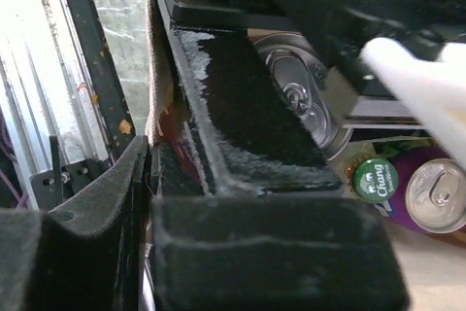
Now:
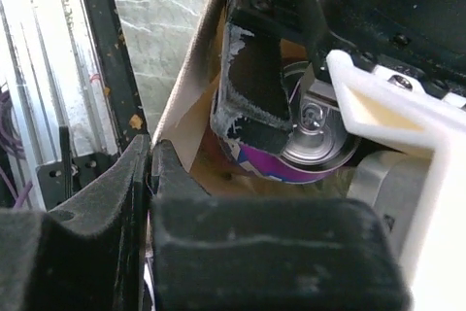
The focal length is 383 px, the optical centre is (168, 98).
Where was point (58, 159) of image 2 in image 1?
[50, 168]
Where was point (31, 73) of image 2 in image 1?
[20, 85]
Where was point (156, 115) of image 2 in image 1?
[143, 119]
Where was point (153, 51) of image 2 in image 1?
[137, 56]
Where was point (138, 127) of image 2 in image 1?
[127, 132]
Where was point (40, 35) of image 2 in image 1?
[26, 48]
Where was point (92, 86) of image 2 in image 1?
[80, 95]
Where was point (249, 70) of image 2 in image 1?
moved
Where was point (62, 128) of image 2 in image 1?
[52, 138]
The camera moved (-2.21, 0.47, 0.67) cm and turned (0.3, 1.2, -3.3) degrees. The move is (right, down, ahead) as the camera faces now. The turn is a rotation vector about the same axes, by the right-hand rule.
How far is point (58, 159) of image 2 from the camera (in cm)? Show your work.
Match in image 1: (50, 168)
Lens distortion: small
With the camera's turn undone = (50, 168) rotated by (-0.3, -1.2, 3.3) degrees = (37, 163)
Parallax in x = 37 − 58 = -21 px
Pixels from centre = 37 − 168 = -131 px
Depth = (focal length × move right − pixels from centre × move ahead) / parallax = (383 × (-2.21) − (-131) × 0.67) / (-21) = (-846.43 − (-87.77)) / (-21) = -758.66 / (-21) = 36.1 cm
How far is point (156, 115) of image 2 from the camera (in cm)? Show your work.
Match in image 1: (143, 119)
Lens distortion: small
With the camera's turn undone = (143, 119) rotated by (-0.3, -1.2, 3.3) degrees = (134, 119)
Parallax in x = 134 − 156 = -22 px
Pixels from centre = 134 − 168 = -34 px
Depth = (focal length × move right − pixels from centre × move ahead) / parallax = (383 × (-2.21) − (-34) × 0.67) / (-22) = (-846.43 − (-22.78)) / (-22) = -823.65 / (-22) = 37.4 cm
